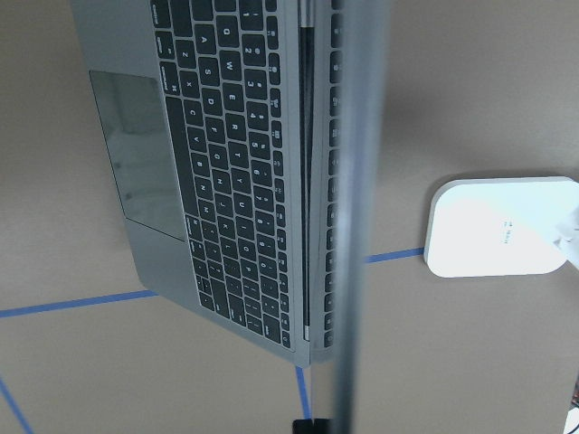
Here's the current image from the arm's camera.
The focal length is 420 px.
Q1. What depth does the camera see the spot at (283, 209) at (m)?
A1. 0.258 meters.

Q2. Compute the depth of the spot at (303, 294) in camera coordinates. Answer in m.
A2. 0.282 meters.

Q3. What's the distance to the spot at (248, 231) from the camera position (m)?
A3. 0.287 meters.

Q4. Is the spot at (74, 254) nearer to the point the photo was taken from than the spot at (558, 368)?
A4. Yep.

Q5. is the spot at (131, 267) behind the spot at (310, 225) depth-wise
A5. Yep.

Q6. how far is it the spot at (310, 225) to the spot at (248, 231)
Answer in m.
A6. 0.051 meters.

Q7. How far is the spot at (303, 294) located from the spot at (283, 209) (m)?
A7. 0.063 meters.

